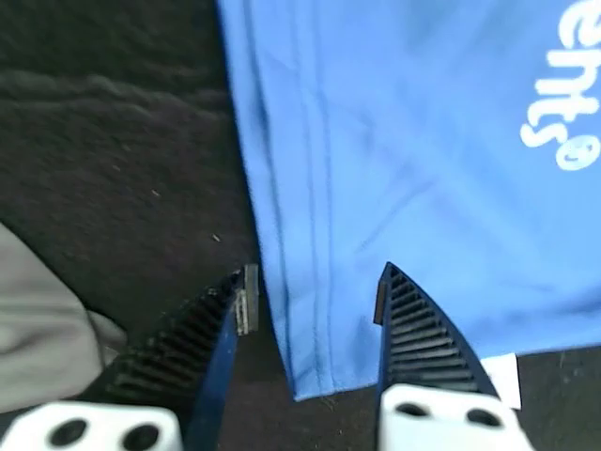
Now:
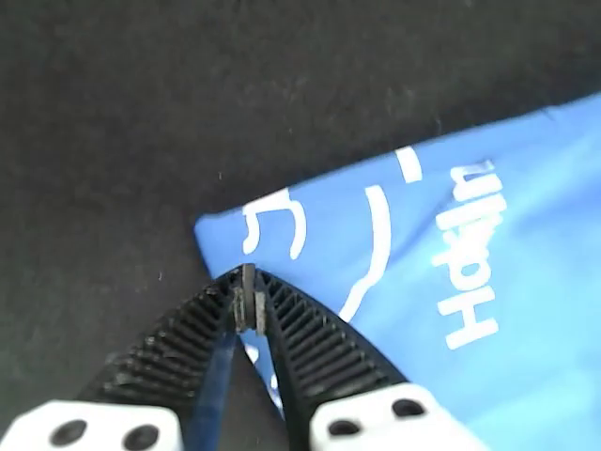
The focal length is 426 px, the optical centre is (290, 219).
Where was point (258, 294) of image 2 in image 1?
moved
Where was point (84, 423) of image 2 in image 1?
on the gripper
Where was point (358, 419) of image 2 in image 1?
on the gripper
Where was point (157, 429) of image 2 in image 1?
on the gripper
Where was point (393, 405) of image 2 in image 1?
on the gripper
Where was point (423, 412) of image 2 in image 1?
on the gripper
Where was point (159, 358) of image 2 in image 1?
on the gripper
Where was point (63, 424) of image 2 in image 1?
on the gripper
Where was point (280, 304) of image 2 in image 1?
on the gripper
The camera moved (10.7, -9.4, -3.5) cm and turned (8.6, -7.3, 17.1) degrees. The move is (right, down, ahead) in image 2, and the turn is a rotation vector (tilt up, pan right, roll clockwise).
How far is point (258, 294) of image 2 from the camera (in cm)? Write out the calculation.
Match in image 1: it moved, so can't triangulate
Depth by eye ≈ 12.4 cm
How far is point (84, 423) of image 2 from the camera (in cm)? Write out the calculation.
Match in image 1: it moves with the camera, so can't triangulate
Depth by eye ≈ 7.3 cm
